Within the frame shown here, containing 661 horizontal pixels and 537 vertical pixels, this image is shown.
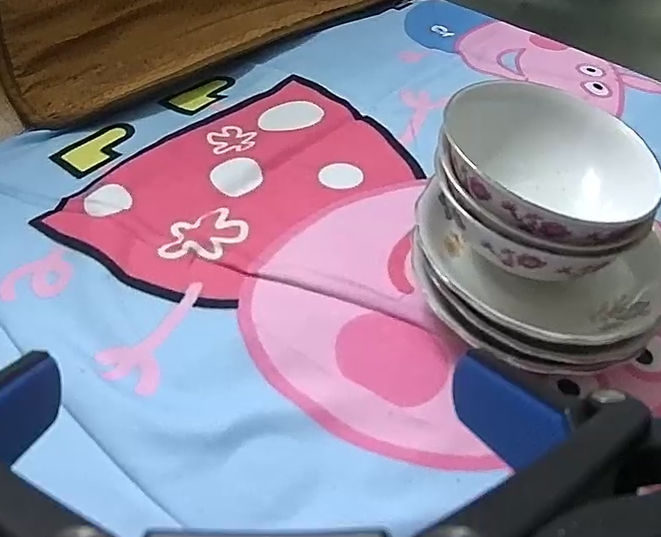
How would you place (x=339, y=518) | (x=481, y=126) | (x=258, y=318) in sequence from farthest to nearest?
(x=258, y=318)
(x=481, y=126)
(x=339, y=518)

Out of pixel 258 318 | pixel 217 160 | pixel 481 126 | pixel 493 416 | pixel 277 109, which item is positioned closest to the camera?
pixel 493 416

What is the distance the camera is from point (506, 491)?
2.95 inches

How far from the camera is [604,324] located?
23.3 cm

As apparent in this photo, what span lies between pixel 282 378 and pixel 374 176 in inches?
5.53

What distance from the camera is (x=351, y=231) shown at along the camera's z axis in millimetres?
308

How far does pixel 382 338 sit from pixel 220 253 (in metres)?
0.09

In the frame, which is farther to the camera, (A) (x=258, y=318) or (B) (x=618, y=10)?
(B) (x=618, y=10)

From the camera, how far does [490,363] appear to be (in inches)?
5.35

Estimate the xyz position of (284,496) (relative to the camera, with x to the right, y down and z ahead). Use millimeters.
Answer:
(-15, 80, 209)

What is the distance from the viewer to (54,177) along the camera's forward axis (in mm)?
352

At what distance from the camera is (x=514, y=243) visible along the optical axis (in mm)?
217

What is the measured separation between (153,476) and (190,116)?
10.09 inches

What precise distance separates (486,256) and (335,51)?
0.917 ft

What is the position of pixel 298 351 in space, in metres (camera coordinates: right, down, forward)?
(-0.013, 0.034, 0.255)

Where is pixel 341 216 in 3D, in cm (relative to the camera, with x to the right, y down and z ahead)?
(0.6, -2.6, 31.7)

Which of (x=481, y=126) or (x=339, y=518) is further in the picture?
(x=481, y=126)

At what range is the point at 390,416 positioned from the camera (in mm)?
233

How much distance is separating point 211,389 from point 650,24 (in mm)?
570

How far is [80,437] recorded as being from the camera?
22.1 centimetres

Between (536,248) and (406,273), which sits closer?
(536,248)

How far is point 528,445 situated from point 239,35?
420mm

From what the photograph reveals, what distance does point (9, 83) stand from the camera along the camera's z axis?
410 mm
